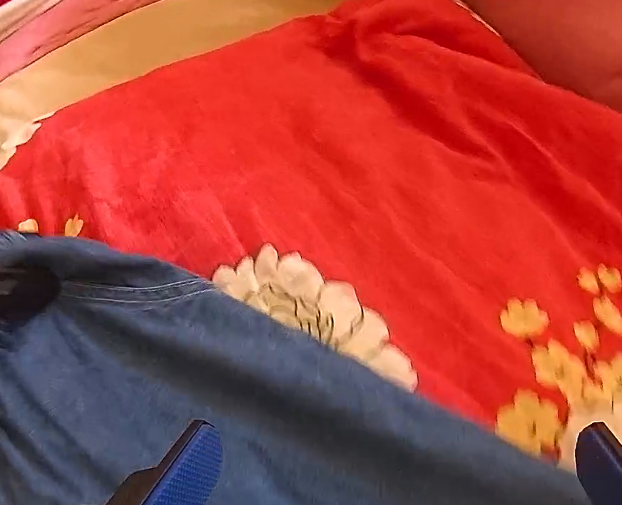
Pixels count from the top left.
1. please estimate depth for point <337, 386>
roughly 5.9 inches
2. What's the z-distance of point <430, 122> from the camera?
roughly 11.5 inches
3. Could you estimate how far point <262, 273> is from the camera?
roughly 8.3 inches
4. From the camera's point of view, is point <154, 76> or point <150, 208> farther away?
point <154, 76>
5. Tell me how far into the scene point <489, 476> sits, measured from the camera.
roughly 5.4 inches
6. Give me the depth of point <93, 196>.
roughly 9.4 inches
7. What's the spatial distance between point <337, 386> and point <430, 122>?
roughly 8.4 inches
8. Could you tell me how far apart point <489, 476> and point <150, 208> really are?
roughly 8.4 inches
